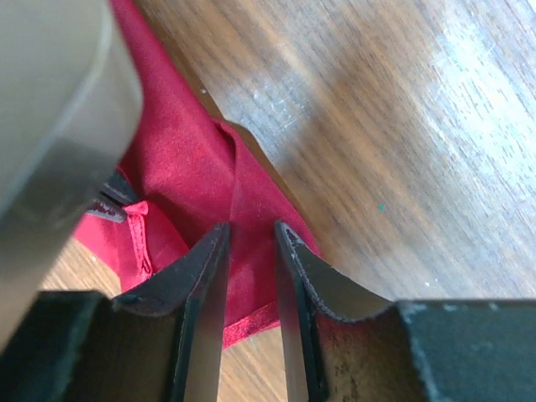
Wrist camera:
Q1. How far forward, along the gripper's axis, is the red cloth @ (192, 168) from the tips of the jaws (inches)? Format: JSON
A1. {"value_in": 0.9}

Q2. hand lined up w/ the red cloth to within 0.5 in? Format: JSON
A2. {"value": false}

